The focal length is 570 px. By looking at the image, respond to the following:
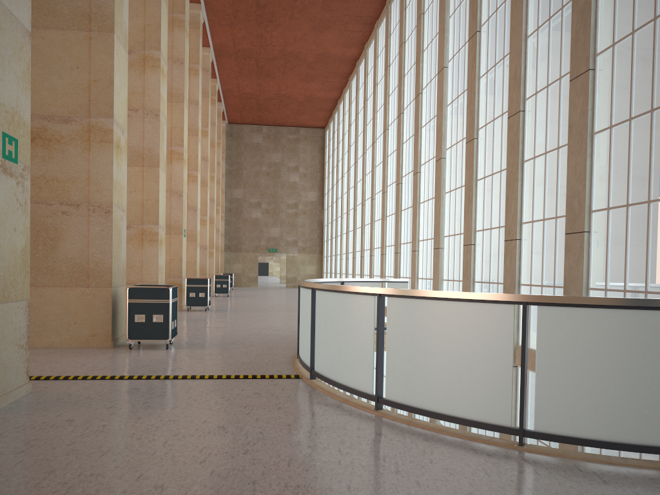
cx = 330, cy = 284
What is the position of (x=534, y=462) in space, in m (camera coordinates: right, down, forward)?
(2.18, 1.89, 6.07)

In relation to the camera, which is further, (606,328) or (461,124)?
(461,124)

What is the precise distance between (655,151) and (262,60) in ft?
119

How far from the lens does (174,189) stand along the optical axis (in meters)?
26.9

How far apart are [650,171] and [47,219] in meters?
13.2

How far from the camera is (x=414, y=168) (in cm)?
2611

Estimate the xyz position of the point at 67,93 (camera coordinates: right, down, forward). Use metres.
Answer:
(-6.34, -4.62, 13.79)

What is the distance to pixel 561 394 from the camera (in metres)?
6.37

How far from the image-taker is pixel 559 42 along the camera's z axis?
45.5ft

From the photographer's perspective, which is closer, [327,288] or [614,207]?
[327,288]

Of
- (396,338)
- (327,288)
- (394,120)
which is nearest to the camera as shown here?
(396,338)

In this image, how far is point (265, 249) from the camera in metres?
61.5

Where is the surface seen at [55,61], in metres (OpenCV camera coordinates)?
(-6.60, -5.38, 13.73)

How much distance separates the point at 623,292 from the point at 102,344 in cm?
1179

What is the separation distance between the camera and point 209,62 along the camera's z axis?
40076 millimetres

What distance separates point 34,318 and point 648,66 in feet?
47.1

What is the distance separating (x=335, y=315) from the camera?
30.3ft

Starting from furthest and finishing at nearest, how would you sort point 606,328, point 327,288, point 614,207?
point 614,207, point 327,288, point 606,328

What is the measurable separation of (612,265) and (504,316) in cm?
625

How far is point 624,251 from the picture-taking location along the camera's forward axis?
444 inches

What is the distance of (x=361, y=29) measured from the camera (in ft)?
119

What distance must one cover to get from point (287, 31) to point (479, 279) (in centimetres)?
2556

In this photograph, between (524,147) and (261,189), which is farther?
(261,189)
